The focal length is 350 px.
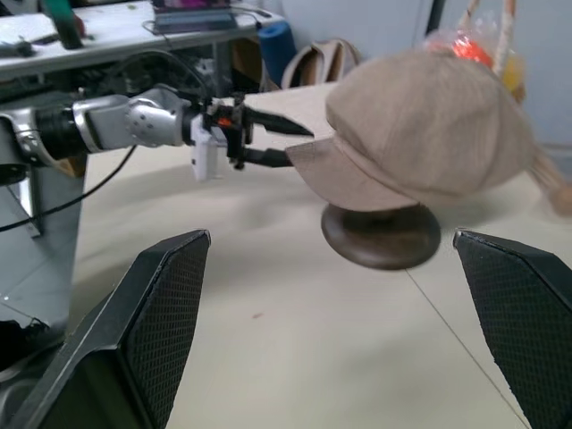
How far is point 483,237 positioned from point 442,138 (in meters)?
0.26

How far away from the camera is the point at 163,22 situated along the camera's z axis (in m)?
1.18

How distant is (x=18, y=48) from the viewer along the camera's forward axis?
39.41 inches

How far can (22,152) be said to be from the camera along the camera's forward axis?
0.37 meters

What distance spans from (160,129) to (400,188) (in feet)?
0.87

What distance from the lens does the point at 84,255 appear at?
446 mm

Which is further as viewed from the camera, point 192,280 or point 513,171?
point 513,171

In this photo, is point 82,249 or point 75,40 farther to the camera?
point 75,40

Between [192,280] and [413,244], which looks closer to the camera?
[192,280]

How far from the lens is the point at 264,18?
1.29 m

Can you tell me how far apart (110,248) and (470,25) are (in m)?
0.65

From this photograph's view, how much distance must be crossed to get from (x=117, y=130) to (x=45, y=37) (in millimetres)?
993

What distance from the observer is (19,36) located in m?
1.08

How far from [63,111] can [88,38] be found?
96.6cm

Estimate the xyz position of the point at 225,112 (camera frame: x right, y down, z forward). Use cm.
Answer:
(-6.1, -11.2, 38.5)

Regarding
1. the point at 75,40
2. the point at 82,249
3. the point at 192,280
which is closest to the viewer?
the point at 192,280

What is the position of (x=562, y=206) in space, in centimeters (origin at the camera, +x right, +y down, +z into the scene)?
(39.0, -1.0, 48.3)

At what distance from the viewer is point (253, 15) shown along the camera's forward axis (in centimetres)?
131.1

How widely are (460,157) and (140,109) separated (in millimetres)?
333

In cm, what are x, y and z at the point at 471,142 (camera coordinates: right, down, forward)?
(17.7, -6.7, 32.6)

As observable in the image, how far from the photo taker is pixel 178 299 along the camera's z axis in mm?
77

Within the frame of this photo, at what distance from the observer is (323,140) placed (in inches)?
15.21

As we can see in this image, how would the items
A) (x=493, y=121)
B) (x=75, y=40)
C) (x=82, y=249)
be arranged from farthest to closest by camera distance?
(x=75, y=40) > (x=82, y=249) > (x=493, y=121)
